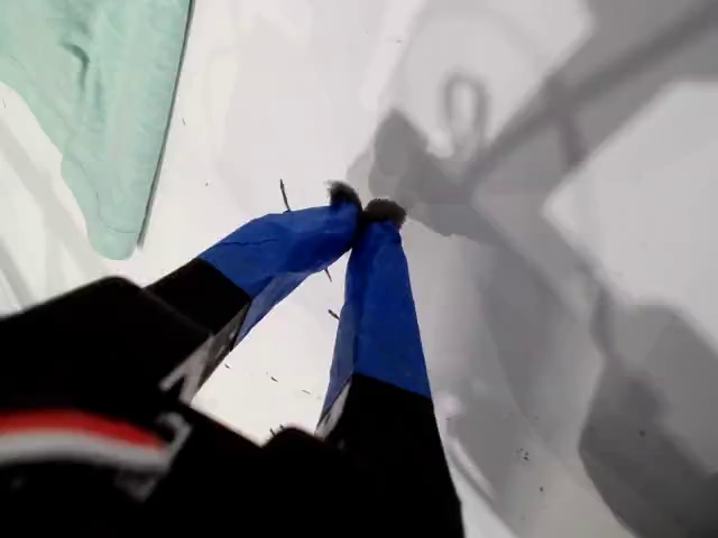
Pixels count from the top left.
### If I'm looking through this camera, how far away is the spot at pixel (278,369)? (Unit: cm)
29.3 cm or so.

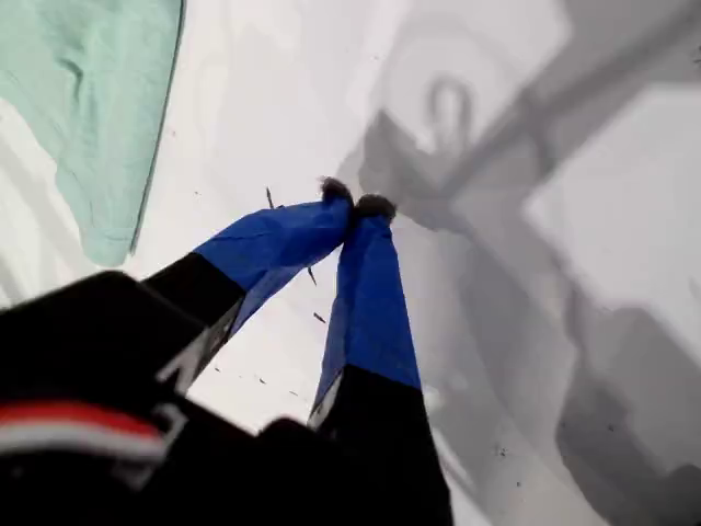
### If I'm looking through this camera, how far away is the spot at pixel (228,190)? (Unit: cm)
28.1 cm or so.

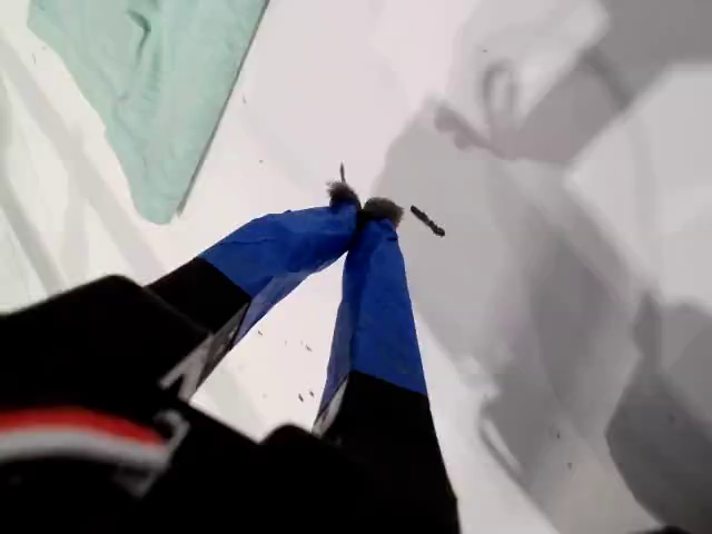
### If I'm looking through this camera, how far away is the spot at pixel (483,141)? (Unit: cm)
21.0 cm or so.

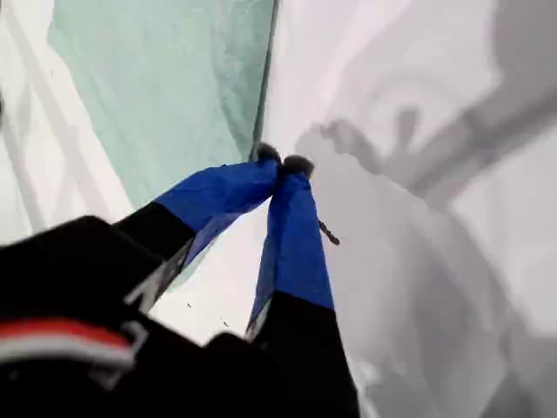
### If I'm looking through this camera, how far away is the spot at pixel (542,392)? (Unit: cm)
15.7 cm or so.

